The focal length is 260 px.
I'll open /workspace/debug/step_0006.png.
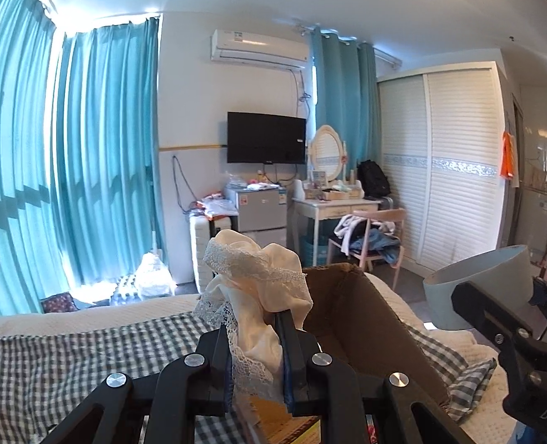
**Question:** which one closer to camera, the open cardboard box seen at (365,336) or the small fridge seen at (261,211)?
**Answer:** open cardboard box

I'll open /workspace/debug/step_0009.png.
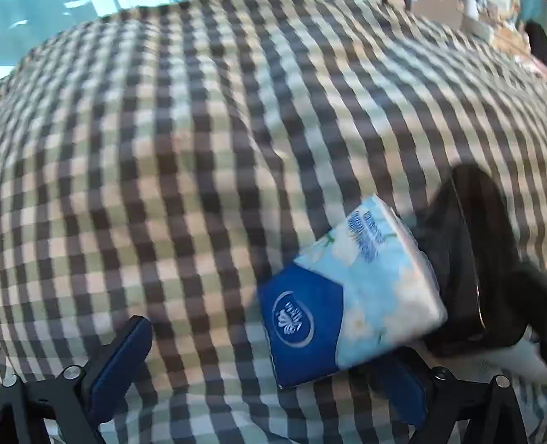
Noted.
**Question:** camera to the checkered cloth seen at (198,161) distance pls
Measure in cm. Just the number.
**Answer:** 11

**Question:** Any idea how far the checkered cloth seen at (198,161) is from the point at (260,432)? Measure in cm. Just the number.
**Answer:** 12

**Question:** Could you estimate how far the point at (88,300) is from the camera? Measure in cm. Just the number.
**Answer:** 9

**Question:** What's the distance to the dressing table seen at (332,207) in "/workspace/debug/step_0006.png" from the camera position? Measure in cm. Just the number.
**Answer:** 205

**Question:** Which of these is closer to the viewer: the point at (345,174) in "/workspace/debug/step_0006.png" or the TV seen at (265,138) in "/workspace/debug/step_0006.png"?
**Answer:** TV seen at (265,138) in "/workspace/debug/step_0006.png"

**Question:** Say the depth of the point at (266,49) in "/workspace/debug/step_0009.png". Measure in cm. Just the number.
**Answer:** 14

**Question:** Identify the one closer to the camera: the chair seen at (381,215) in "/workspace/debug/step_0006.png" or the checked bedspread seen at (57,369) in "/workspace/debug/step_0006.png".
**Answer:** checked bedspread

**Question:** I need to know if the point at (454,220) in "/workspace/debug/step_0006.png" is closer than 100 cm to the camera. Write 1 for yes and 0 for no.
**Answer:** 0

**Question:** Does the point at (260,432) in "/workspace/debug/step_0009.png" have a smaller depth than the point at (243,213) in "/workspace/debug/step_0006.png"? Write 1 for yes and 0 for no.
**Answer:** 1

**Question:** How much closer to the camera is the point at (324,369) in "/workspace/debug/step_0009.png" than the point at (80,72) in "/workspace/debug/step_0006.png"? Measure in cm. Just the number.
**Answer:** 134

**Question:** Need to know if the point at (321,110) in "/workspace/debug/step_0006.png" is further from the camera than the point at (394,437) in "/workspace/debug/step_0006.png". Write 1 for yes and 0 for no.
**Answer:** 1

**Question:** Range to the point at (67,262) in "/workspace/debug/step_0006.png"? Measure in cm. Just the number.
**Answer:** 162

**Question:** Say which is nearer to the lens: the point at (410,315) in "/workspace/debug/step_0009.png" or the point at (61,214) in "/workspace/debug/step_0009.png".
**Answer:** point at (410,315) in "/workspace/debug/step_0009.png"

